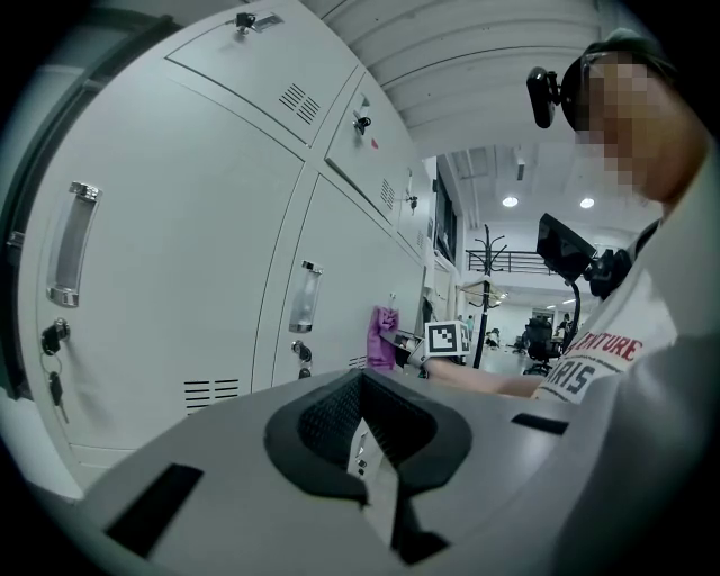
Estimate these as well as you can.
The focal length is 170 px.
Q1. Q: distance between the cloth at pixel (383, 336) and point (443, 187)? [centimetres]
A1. 522.5cm

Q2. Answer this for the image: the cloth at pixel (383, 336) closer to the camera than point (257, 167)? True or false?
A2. False

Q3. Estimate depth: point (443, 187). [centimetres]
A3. 409.3cm

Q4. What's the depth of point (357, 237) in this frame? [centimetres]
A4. 33.9cm

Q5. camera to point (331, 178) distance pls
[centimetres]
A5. 26.6cm

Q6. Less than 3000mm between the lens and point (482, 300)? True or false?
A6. True

